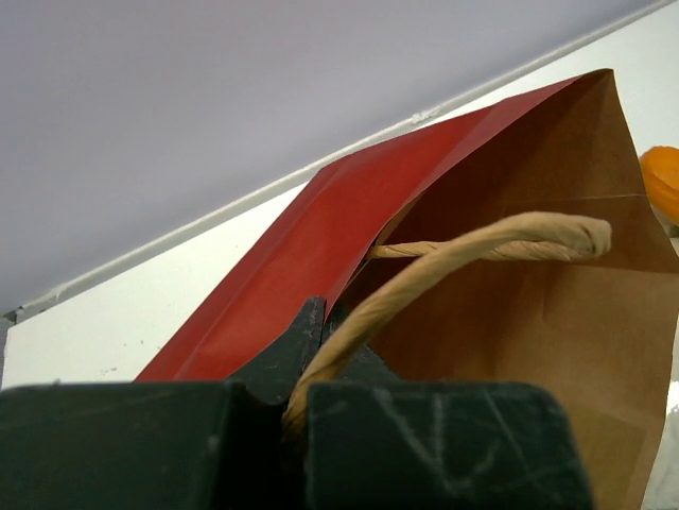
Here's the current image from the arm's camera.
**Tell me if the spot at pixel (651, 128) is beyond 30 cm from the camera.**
Yes

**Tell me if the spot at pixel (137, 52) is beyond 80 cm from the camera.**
No

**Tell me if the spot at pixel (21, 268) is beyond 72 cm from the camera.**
No

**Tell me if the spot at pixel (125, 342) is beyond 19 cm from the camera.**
Yes

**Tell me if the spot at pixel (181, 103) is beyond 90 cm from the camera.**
No

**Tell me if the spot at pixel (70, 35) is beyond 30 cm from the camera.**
Yes

